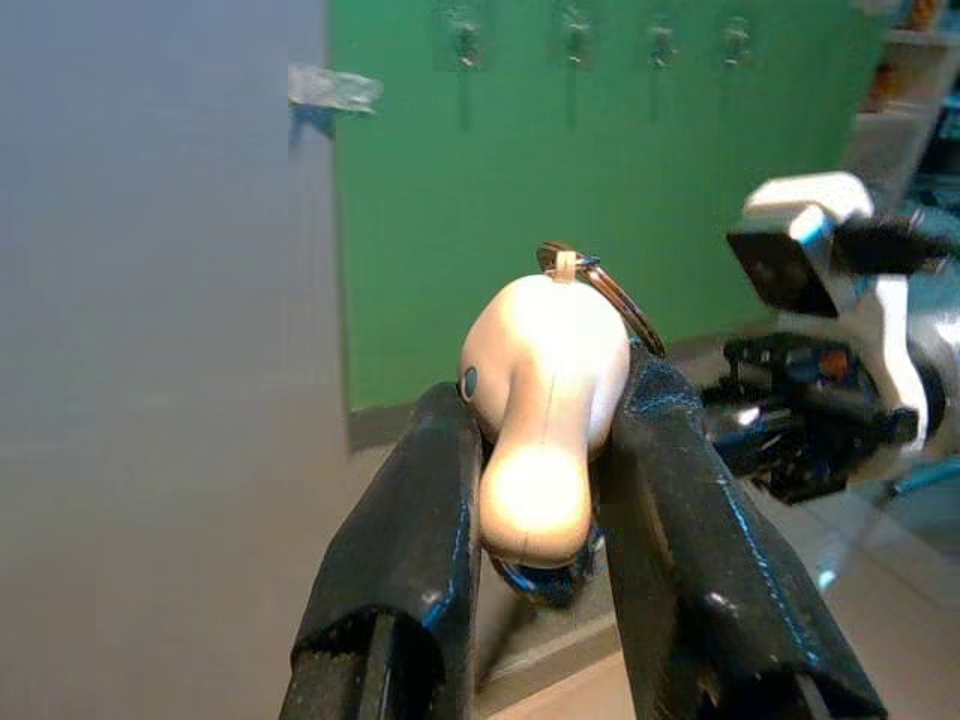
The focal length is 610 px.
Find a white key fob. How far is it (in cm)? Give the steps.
Position in the image: (542, 375)
Opposite edges: (459, 388), (610, 425)
Apparent size = √((610 − 459)² + (425 − 388)²) = 155 px
Actual size ≈ 2.2 cm
Depth = focal length × actual size / apparent size = 610 × 2.2 / 155 = 8.7 cm
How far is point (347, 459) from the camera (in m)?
0.59
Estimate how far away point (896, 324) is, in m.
0.18
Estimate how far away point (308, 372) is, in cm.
52.8
